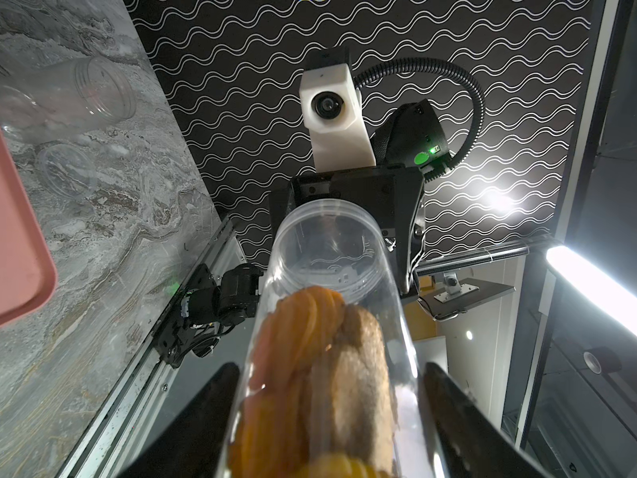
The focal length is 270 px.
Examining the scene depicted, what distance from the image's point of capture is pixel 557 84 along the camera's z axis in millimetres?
569

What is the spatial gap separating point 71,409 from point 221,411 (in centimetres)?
36.6

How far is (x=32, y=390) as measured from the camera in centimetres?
29.2

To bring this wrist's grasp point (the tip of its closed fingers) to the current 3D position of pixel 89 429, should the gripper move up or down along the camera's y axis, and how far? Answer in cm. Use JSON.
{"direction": "down", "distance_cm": 16.3}

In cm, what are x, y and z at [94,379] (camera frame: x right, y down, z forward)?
(-27.6, 16.3, 35.4)

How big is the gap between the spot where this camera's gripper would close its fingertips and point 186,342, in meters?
0.49

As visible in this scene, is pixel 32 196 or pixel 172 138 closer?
pixel 32 196

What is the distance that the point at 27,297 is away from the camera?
295mm

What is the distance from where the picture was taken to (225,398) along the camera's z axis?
0.294 feet

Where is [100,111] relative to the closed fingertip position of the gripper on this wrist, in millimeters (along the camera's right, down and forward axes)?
(-235, -172, 191)

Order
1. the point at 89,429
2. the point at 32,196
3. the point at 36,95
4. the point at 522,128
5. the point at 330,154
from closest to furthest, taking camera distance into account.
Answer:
the point at 330,154 → the point at 36,95 → the point at 32,196 → the point at 89,429 → the point at 522,128

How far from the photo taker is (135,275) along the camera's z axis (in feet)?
1.44

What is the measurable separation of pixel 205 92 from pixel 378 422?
713mm

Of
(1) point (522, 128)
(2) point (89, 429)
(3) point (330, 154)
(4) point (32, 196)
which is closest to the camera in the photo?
(3) point (330, 154)

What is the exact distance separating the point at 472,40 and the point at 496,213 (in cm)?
42.0

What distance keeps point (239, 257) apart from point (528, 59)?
2.798ft

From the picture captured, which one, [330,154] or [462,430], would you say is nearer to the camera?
[462,430]

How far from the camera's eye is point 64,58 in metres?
0.38

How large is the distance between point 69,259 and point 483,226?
885mm

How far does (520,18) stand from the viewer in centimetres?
51.9

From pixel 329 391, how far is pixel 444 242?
2.593 feet

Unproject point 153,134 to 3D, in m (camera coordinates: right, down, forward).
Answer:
(-0.319, -0.191, 0.527)

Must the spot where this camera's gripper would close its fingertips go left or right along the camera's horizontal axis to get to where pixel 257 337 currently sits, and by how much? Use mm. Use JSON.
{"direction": "left", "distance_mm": 29}

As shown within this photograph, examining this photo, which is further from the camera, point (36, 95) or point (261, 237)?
point (261, 237)

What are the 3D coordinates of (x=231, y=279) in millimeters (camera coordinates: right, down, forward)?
(-161, 69, 514)

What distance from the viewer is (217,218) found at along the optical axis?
2.366ft

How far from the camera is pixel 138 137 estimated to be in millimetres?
489
